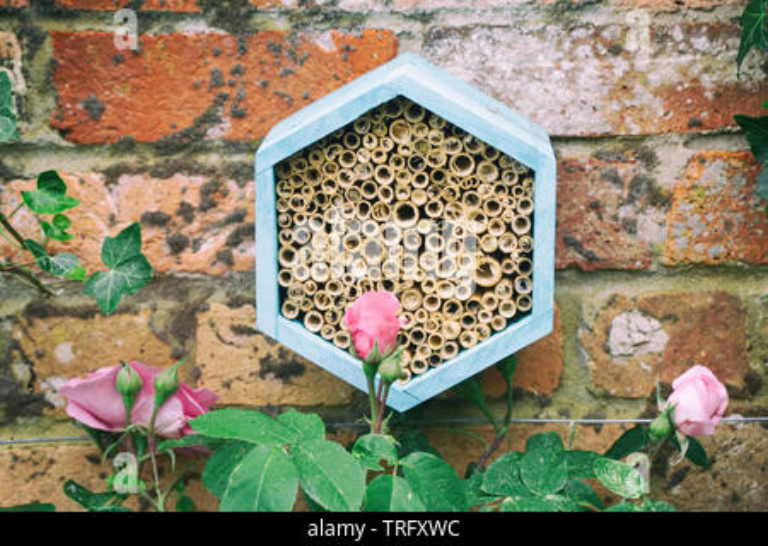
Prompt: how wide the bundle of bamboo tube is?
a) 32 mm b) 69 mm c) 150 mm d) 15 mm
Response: c

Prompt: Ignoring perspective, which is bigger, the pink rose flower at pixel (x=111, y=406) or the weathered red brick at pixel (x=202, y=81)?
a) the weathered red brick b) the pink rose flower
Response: a

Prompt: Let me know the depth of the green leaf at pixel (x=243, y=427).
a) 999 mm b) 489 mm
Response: b

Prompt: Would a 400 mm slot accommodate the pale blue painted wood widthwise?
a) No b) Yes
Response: b

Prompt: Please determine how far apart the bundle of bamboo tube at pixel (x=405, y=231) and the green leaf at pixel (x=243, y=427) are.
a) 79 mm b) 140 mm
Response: b

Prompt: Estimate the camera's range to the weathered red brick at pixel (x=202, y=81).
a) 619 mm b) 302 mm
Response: a

